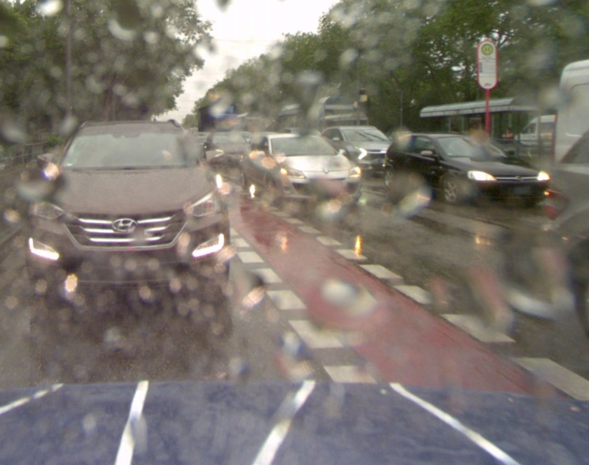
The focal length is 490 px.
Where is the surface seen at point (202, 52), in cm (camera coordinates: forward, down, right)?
(4623, -1739, -879)

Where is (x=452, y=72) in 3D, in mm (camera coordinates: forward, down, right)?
(52009, -15555, 14403)

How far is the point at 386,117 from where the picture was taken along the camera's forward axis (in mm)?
76481

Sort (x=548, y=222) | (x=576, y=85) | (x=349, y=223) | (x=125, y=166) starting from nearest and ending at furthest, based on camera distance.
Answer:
1. (x=548, y=222)
2. (x=125, y=166)
3. (x=576, y=85)
4. (x=349, y=223)

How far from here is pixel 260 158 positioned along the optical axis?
10846 mm

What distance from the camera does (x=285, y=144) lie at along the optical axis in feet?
37.0

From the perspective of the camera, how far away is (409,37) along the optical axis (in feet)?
163

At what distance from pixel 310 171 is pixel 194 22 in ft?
115

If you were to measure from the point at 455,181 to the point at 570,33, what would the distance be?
30.6m

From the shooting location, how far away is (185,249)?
3.97 meters

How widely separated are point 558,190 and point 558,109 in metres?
4.87

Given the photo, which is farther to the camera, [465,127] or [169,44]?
[169,44]

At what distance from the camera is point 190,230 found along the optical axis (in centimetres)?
427

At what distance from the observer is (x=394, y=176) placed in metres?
13.2

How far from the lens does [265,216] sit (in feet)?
32.6

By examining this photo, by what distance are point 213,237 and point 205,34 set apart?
4064cm

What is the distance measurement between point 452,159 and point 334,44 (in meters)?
54.3

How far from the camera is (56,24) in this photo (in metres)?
35.6

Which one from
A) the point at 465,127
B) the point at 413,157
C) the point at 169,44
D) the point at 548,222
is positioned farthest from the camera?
the point at 169,44

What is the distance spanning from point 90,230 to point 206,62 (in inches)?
1794

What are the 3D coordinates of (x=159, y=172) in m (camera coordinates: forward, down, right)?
(5.48, -0.64, -1.54)

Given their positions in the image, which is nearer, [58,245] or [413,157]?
[58,245]

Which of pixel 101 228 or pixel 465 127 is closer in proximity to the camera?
pixel 101 228
